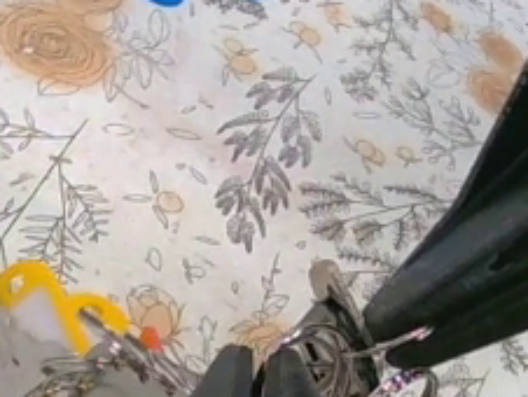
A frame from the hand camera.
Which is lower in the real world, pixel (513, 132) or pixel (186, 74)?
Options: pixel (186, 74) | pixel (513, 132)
pixel (186, 74)
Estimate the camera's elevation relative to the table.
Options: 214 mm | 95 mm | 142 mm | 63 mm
214 mm
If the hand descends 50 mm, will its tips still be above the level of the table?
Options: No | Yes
Yes
